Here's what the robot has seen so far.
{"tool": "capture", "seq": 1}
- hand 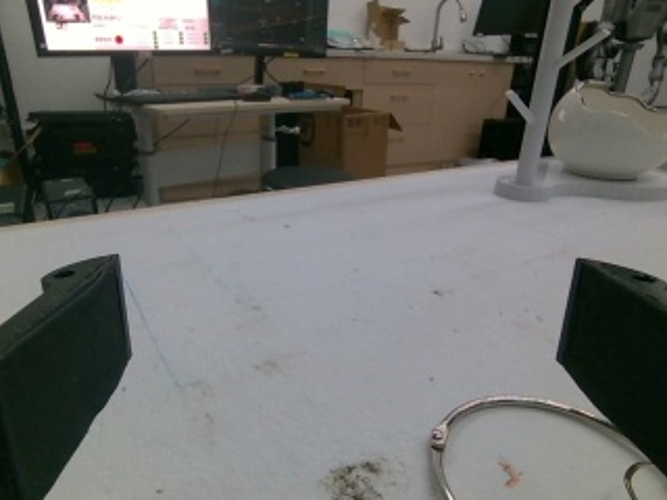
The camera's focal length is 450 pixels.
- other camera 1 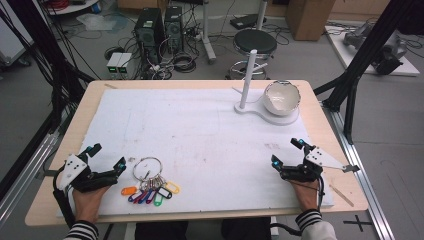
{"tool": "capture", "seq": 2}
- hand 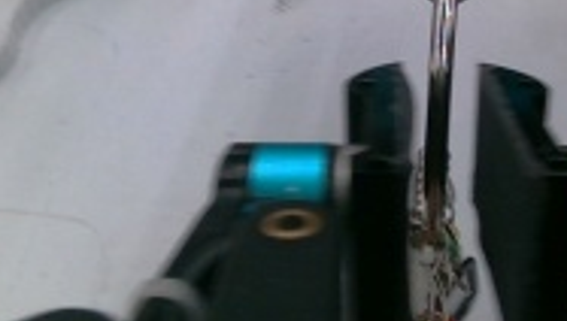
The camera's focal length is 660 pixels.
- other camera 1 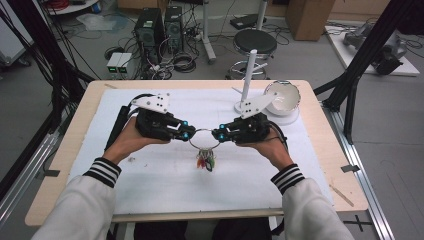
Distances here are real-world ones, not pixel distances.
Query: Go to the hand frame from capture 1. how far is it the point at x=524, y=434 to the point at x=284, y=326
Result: roughly 12.6 centimetres
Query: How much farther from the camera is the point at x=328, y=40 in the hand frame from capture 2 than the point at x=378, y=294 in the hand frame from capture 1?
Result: 9.9 centimetres
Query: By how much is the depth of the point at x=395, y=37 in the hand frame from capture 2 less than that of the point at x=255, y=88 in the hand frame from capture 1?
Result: 129.0 centimetres
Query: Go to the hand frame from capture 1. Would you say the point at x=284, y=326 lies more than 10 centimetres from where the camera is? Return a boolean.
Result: true
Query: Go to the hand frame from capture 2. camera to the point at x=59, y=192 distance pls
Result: roughly 33.6 centimetres
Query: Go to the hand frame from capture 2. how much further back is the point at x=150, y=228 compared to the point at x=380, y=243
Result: roughly 24.1 centimetres
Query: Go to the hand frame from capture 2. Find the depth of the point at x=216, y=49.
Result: roughly 38.9 centimetres
